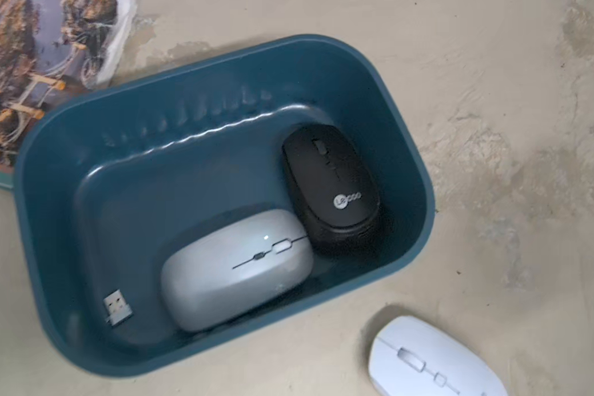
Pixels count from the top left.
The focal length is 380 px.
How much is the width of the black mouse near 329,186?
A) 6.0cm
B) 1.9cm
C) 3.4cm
A)
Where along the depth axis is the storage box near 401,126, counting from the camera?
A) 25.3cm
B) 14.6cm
A)
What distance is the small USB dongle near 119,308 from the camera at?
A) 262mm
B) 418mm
A)
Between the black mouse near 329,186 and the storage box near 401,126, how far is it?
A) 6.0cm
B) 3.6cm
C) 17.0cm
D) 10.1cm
A)
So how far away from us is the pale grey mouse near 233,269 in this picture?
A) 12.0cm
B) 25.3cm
B)
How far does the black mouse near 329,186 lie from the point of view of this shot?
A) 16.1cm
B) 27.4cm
B)
